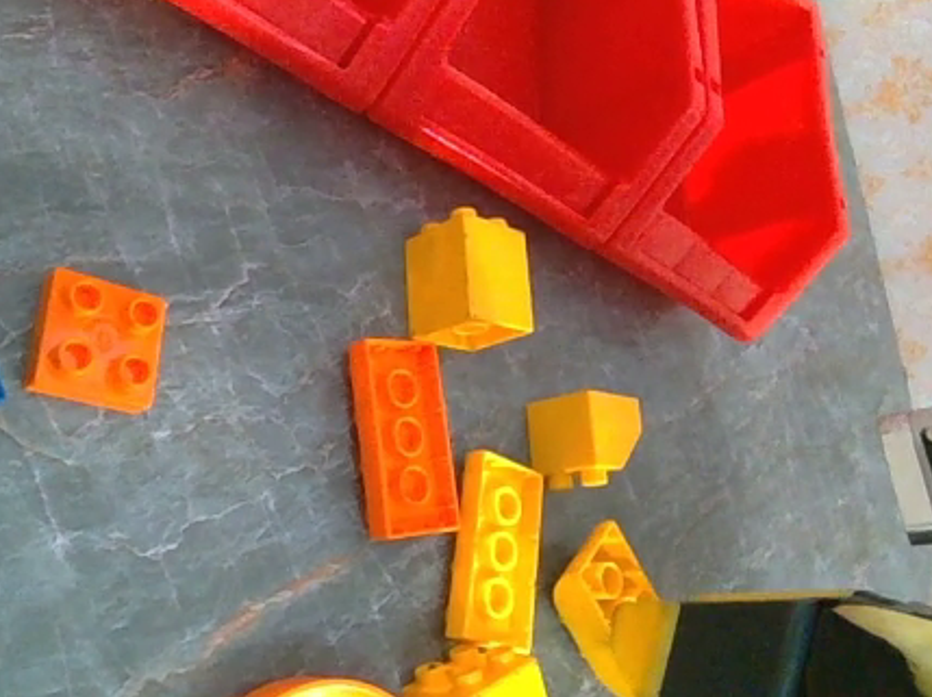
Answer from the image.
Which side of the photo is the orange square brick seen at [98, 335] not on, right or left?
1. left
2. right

2

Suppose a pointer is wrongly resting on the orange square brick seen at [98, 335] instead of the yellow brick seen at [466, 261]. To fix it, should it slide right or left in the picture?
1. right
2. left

1

